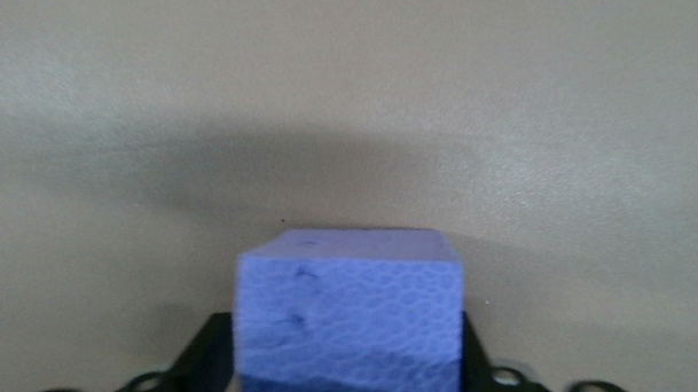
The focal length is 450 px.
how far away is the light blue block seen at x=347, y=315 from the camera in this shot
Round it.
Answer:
4 in
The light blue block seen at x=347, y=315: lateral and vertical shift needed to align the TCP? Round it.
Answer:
right by 0 in, up by 1 in
